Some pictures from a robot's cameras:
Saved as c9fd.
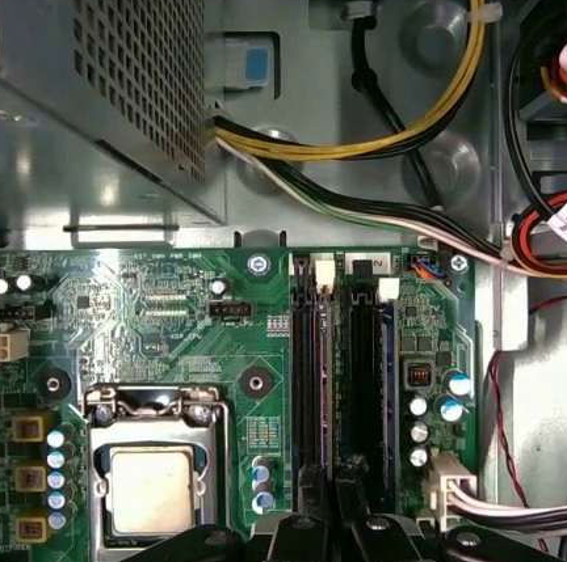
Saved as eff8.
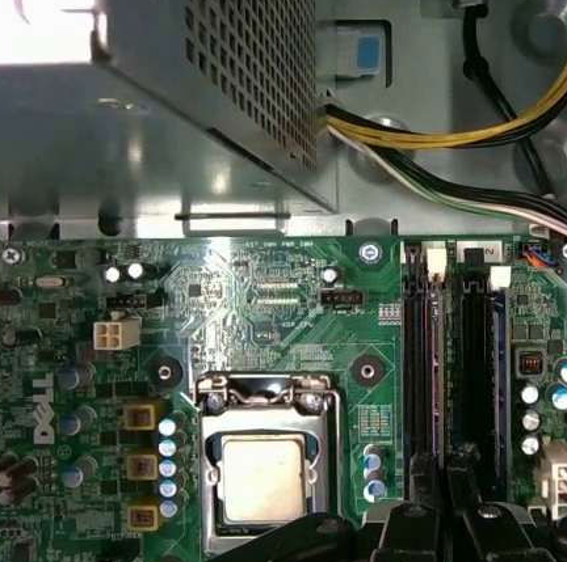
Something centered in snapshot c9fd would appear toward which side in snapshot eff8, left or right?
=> Right
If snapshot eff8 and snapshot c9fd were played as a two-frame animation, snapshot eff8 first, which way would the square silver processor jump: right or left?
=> Left
